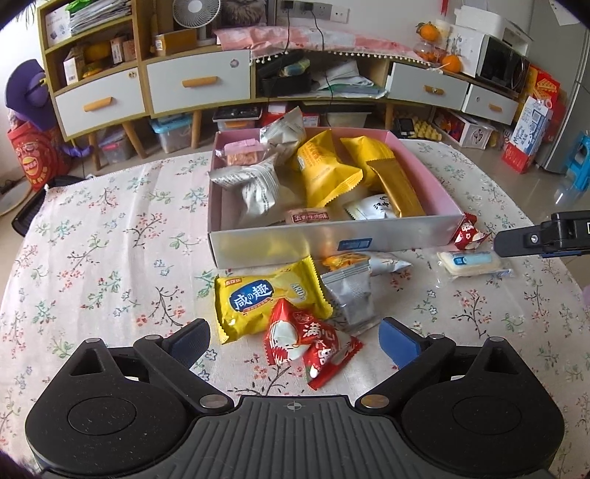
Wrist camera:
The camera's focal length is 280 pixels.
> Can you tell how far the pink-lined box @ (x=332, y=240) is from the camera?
0.229 m
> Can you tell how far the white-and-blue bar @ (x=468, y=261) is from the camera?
0.229 m
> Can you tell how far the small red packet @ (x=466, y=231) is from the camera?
0.250 m
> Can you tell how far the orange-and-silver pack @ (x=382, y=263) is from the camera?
0.212 m
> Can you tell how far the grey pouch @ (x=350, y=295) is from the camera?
0.189 m
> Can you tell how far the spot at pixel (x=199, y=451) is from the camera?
0.042 m
